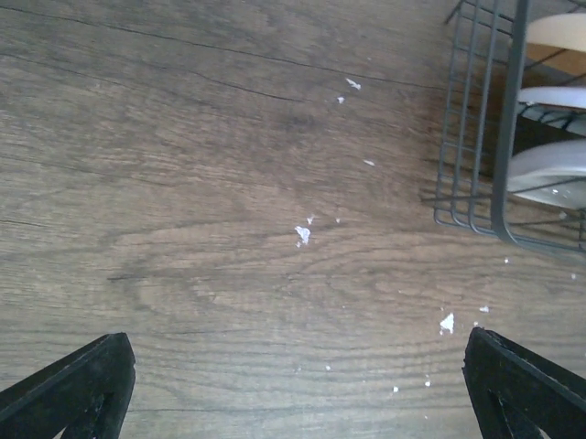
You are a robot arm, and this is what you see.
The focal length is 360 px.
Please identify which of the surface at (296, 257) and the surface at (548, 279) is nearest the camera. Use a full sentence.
Depth-wise, of the surface at (296, 257) and the surface at (548, 279), the nearer is the surface at (296, 257).
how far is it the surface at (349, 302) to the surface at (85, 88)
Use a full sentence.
The distance of the surface at (349, 302) from the surface at (85, 88) is about 0.266 metres.
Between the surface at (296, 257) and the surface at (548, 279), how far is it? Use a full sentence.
The estimated distance from the surface at (296, 257) to the surface at (548, 279) is 0.269 metres.
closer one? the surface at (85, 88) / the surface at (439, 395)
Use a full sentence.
Comparing how far the surface at (85, 88) and the surface at (439, 395) are from the camera, the nearer is the surface at (85, 88).
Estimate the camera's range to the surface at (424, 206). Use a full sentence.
The surface at (424, 206) is at a depth of 0.330 metres.
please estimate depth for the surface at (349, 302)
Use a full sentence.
The depth of the surface at (349, 302) is 0.309 metres.
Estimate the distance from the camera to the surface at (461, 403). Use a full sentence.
From where the picture was taken, the surface at (461, 403) is about 0.335 metres away.
